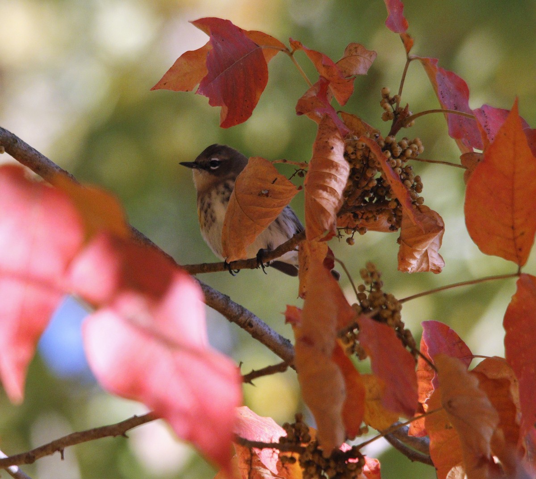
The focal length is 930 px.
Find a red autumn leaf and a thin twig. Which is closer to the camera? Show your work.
Red autumn leaf: pixel (156, 342), depth ≈ 37.7 cm
Thin twig: pixel (458, 285), depth ≈ 49.8 cm
Depths: 37.7 < 49.8
Closer: red autumn leaf
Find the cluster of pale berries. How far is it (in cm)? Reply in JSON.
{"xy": [372, 183], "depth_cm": 56.6}
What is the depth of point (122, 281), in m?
0.378
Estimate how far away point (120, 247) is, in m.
0.377
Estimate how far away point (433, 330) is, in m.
0.568
